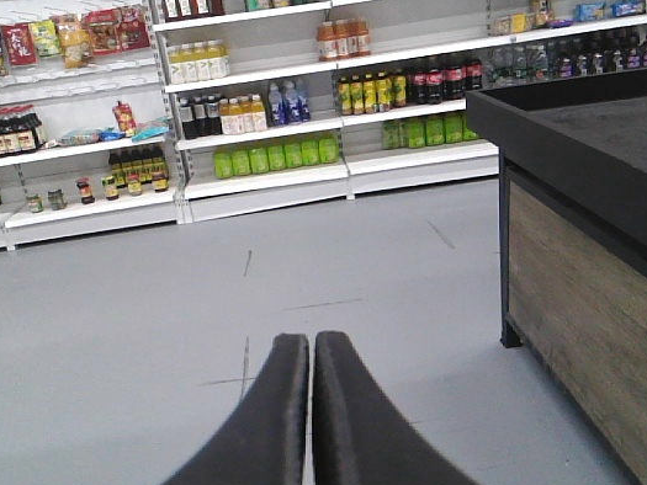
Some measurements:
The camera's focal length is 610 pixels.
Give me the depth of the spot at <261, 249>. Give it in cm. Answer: The spot at <261, 249> sits about 274.3 centimetres away.
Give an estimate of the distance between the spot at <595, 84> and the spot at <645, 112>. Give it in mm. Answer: My estimate is 178 millimetres.
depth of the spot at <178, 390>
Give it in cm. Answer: 177.8 centimetres.
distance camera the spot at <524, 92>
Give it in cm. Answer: The spot at <524, 92> sits about 132.5 centimetres away.
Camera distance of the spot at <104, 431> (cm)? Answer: I'd say 163.2 centimetres.
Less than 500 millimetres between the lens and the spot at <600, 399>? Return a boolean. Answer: False
